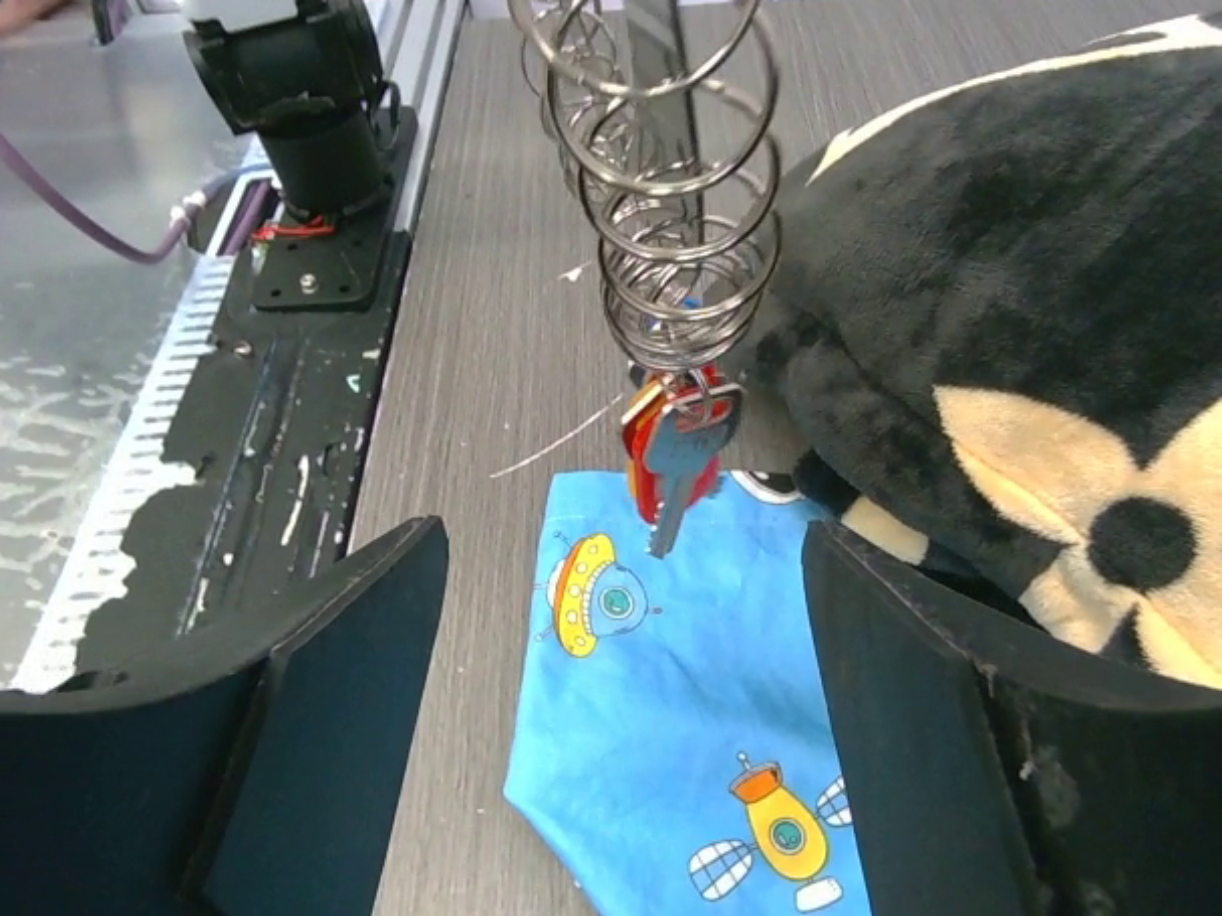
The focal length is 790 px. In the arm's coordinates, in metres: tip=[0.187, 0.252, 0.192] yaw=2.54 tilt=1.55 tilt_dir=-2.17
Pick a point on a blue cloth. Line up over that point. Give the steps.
Blue cloth: at (677, 774)
Spot straight below the gripper: (633, 779)
Offset right in the picture ≈ 0.016 m
Offset up in the picture ≈ 0.001 m
Picture right, in the arm's axes = (cos(yaw), sin(yaw)) = (cos(2.54), sin(2.54)) = (-0.824, 0.566)
Picture up, in the arm's axes = (-sin(yaw), cos(yaw)) = (-0.566, -0.824)
Move = offset right × picture right + offset up × picture up = 0.016 × (-0.824, 0.566) + 0.001 × (-0.566, -0.824) = (-0.014, 0.008) m
Target = tip + move = (0.187, 0.252) + (-0.014, 0.008) = (0.173, 0.260) m
Distance to move = √((-0.014)² + 0.008²) = 0.016 m
Lined up to begin with (within 0.02 m)? 0.016 < 0.02, so yes
